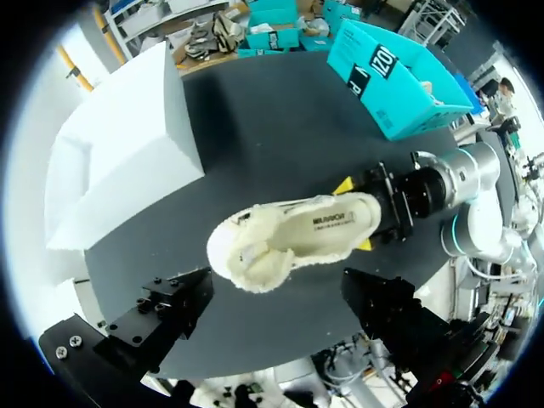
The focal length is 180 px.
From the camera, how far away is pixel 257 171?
0.293 metres

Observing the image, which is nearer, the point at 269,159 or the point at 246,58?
the point at 269,159

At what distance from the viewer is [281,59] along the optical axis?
0.351 metres

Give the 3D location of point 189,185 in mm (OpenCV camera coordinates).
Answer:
(-148, -40, 279)

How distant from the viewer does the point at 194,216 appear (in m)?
0.271

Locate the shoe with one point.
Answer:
[293,242]

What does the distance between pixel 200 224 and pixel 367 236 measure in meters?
0.260

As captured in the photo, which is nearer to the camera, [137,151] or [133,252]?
[137,151]

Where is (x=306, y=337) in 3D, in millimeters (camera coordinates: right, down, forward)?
(51, 224, 255)

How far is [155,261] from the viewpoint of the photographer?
0.822 ft

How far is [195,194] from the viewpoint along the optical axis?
277 millimetres

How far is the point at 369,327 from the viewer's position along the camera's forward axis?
0.217ft

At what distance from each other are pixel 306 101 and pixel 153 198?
0.352 m

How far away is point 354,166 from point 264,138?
6.84 inches

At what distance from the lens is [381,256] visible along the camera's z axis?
28.9cm

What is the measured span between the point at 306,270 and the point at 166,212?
0.834 ft

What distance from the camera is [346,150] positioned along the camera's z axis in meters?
0.316

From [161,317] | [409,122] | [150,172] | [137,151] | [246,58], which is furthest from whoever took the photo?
[246,58]
